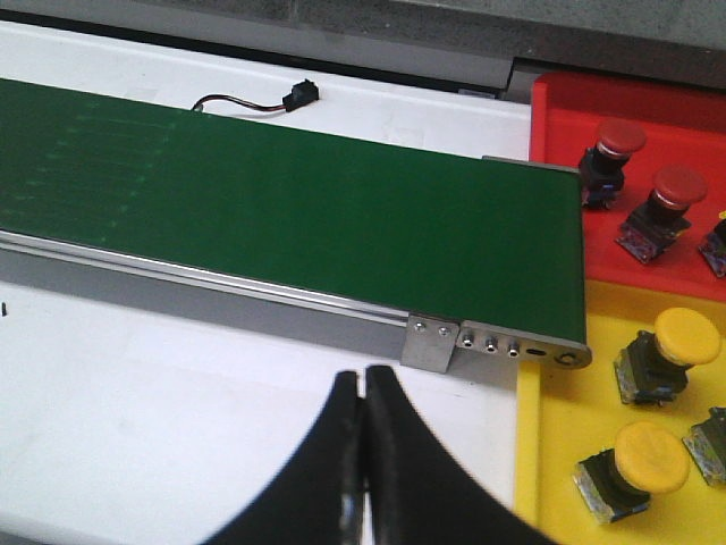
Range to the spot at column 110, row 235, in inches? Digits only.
15.1

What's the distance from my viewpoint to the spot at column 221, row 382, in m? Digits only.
0.397

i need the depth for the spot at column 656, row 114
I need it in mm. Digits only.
563

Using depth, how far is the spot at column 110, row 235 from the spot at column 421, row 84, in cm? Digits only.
36.8

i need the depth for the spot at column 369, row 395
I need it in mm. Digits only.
100

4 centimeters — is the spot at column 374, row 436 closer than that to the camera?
no

